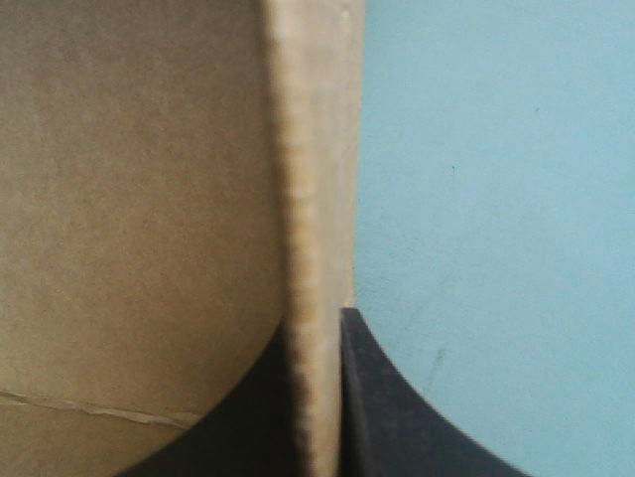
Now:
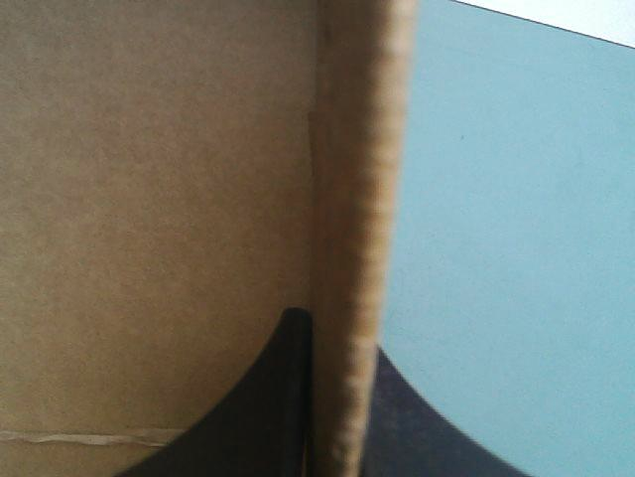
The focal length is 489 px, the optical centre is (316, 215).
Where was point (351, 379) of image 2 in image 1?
on the gripper
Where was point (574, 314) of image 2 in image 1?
[628, 296]
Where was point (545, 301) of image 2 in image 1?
[598, 280]
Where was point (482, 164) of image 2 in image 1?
[548, 134]
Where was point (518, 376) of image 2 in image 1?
[562, 351]
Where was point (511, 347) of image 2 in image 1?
[558, 322]
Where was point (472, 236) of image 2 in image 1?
[530, 206]
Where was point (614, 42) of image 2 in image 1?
out of view
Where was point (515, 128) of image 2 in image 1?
[587, 99]
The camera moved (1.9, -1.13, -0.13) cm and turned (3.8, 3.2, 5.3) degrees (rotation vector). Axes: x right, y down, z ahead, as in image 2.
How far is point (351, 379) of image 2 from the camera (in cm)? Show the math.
In image 1: it moves with the camera, so can't triangulate
Depth by eye: about 8.7 cm
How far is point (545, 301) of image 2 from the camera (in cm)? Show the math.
In image 1: (598, 280)
Lens distortion: small
With the camera's turn undone = (598, 280) rotated by (-3.8, -3.2, -5.3) degrees = (571, 286)
Parallax in x = 571 - 545 = 26 px
Pixels from centre = 571 - 316 = 255 px
Depth = (focal length * move right - pixels from centre * move ahead) / parallax = (489 * 1.9 - 255 * (-0.13)) / 26 = (929.1 - (-33.15)) / 26 = 962.25 / 26 = 37.0 cm
